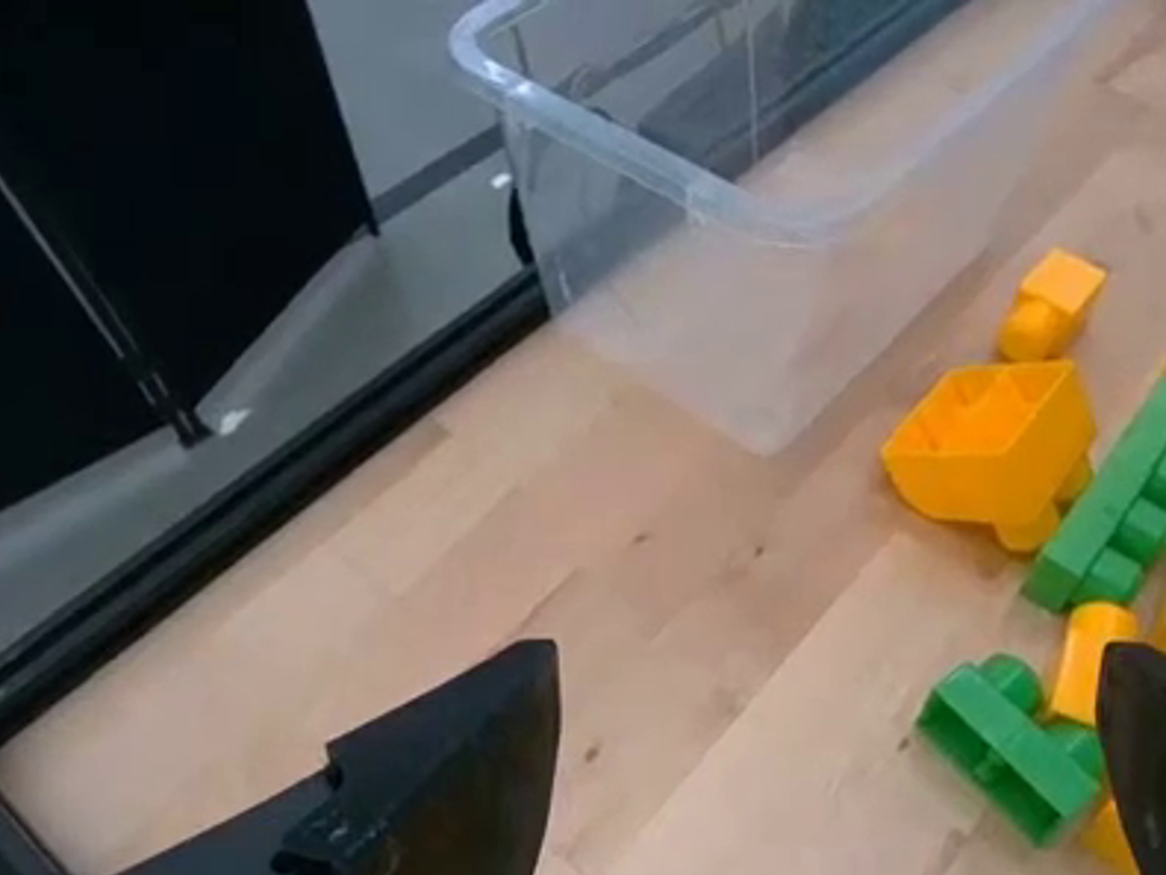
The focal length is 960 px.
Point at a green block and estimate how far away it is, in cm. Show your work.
Pixel: (1032, 764)
Edges: (951, 675), (1084, 808)
Size in the image = √((1084 - 951)² + (808 - 675)²) = 188 px
Actual size ≈ 6.2 cm
Depth = focal length · actual size / size in the image = 960 · 6.2 / 188 = 31.7 cm
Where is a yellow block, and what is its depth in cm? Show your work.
Pixel: (1064, 284)
Edges: (1016, 295), (1082, 326)
Size in the image = √((1082 - 1016)² + (326 - 295)²) = 73 px
Actual size ≈ 3.5 cm
Depth = focal length · actual size / size in the image = 960 · 3.5 / 73 = 46.0 cm
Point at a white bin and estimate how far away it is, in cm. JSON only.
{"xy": [769, 145], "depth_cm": 55.8}
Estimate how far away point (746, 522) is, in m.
0.420
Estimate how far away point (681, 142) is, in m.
0.494
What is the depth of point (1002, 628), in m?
0.391
